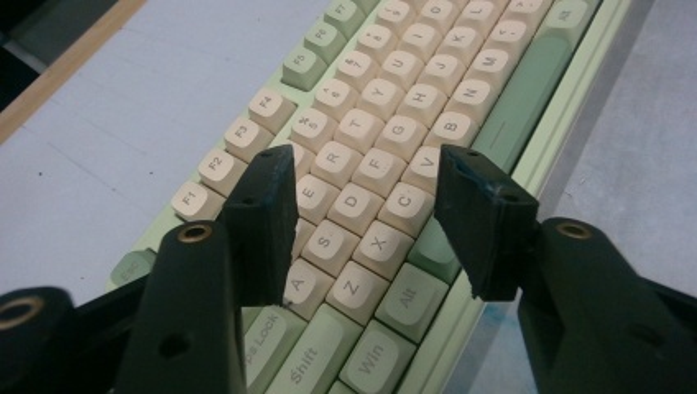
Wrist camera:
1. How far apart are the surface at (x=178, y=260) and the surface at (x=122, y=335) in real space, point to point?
0.7 in.
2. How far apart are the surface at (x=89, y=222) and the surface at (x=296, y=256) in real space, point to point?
6.5 in.
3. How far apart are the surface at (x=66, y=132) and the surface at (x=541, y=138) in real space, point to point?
12.9 in.
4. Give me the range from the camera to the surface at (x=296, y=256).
5.5 in.
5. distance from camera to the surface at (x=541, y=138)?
5.6 in.
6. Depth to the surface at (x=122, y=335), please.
2.6 in.
